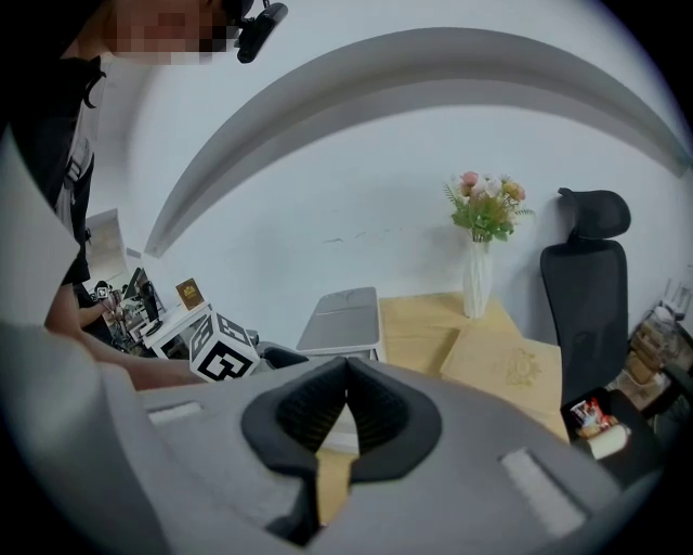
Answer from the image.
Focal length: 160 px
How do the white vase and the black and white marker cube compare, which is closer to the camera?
The black and white marker cube
